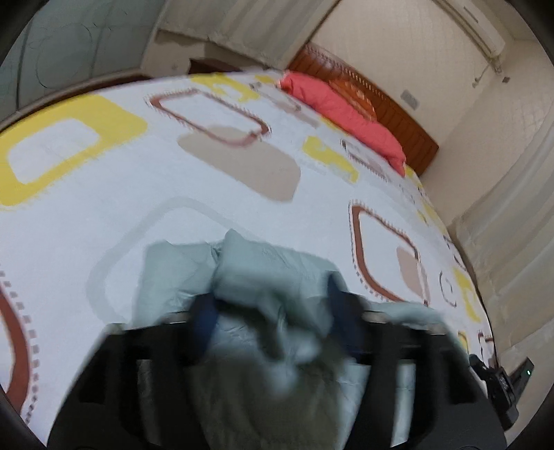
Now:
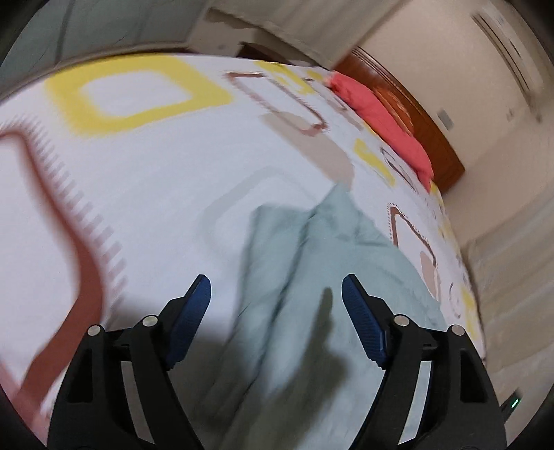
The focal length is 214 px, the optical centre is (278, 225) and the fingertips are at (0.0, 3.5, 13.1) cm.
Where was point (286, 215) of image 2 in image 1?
[182, 254]
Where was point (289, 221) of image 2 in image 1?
[187, 260]
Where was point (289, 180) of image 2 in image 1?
[200, 207]
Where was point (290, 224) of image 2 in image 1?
[187, 264]
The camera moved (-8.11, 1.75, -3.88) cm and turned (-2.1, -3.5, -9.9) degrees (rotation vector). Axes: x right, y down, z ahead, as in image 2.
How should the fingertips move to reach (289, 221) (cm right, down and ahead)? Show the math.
Match in image 1: (187, 260)
Lens distortion: too large to triangulate
Depth by eye ≈ 18.9 cm
Right of the camera = (x - centre x) · depth / focal length = (289 - 278) · 18.9 / 214 = 1.0 cm
Down from the camera = (y - centre y) · depth / focal length = (221 - 225) · 18.9 / 214 = -0.4 cm
Offset = (right, down, depth) - fingertips = (1.0, -0.4, 18.9) - (0.0, 3.5, 13.1) = (1.0, -3.9, 5.8) cm
If I closed now, would that point be between the fingertips? no
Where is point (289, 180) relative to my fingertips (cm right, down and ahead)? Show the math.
Match in image 1: (200, 207)
Lens distortion: small
With the camera's turn undone = (200, 207) rotated by (2.1, 3.5, 9.9) degrees = (219, 188)
Parallax in x = 219 - 289 = -70 px
Pixels from centre = 219 - 278 = -59 px
Depth = (focal length · move right - pixels from centre · move ahead) / parallax = (214 · (-8.11) - (-59) · (-3.88)) / (-70) = (-1735.54 - 228.92) / (-70) = -1964.46 / (-70) = 28.1 cm
Right of the camera = (x - centre x) · depth / focal length = (289 - 278) · 28.1 / 214 = 1.4 cm
Down from the camera = (y - centre y) · depth / focal length = (180 - 225) · 28.1 / 214 = -5.9 cm
Offset = (right, down, depth) - fingertips = (1.4, -5.9, 28.1) - (0.0, 3.5, 13.1) = (1.4, -9.4, 15.0) cm
If I closed now, would that point be between the fingertips? no
